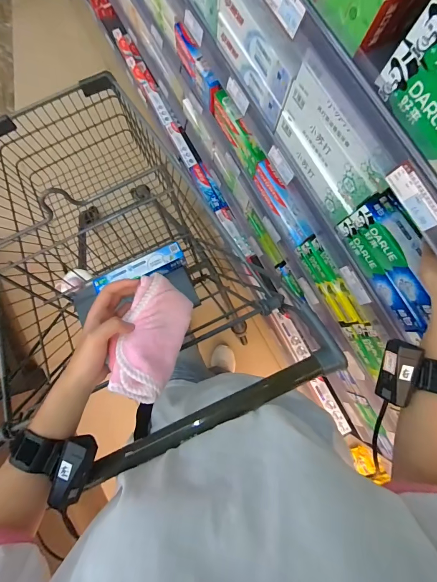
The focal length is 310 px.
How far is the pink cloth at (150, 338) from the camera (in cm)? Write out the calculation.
Opposite edges: (168, 279), (120, 395)
Physical span ~ 15.4 cm
Span in the image = sqrt((168 - 120)**2 + (395 - 279)**2) = 126 px
Depth = focal length * physical span / span in the image = 310 * 15.4 / 126 = 37.9 cm
